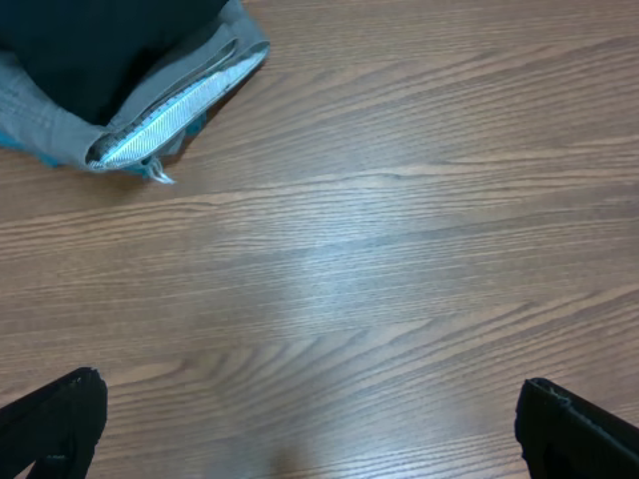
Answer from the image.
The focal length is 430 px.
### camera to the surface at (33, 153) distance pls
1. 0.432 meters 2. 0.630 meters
1

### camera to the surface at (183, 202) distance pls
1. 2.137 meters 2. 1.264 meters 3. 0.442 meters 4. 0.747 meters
3

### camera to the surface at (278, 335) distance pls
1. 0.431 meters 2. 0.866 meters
1

